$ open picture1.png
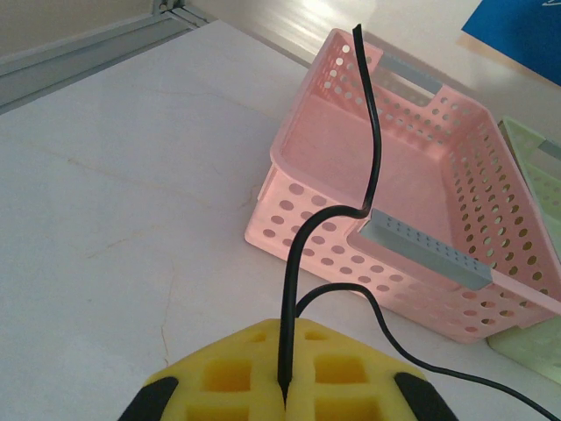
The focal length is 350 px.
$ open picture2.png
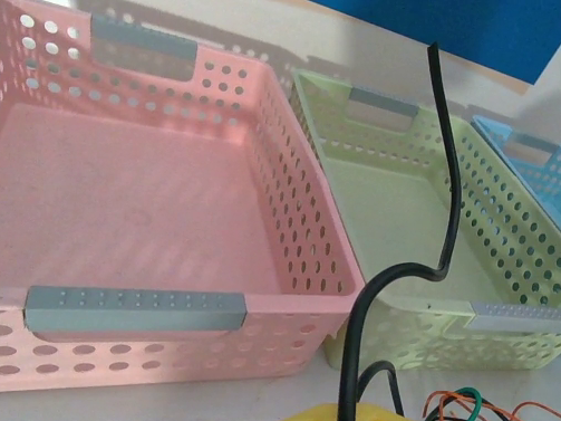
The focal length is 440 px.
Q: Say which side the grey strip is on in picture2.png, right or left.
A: left
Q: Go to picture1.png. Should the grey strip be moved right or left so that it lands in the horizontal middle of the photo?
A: left
